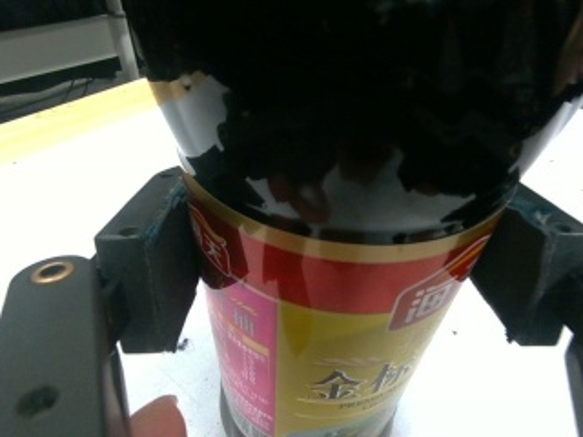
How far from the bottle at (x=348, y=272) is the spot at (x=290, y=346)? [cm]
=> The actual distance between the spot at (x=290, y=346) and the bottle at (x=348, y=272) is close to 2.3 centimeters.
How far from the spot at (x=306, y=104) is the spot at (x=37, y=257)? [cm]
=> The actual distance between the spot at (x=37, y=257) and the spot at (x=306, y=104) is close to 22.3 centimeters.
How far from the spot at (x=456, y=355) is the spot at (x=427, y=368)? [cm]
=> The actual distance between the spot at (x=427, y=368) and the spot at (x=456, y=355) is close to 1.7 centimeters.
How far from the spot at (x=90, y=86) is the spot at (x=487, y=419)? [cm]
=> The actual distance between the spot at (x=487, y=419) and the spot at (x=90, y=86) is close to 191.0 centimeters.
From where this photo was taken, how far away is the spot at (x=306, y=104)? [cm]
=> From the lens, the spot at (x=306, y=104) is about 4.4 centimeters away.
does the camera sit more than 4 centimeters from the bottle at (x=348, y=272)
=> yes
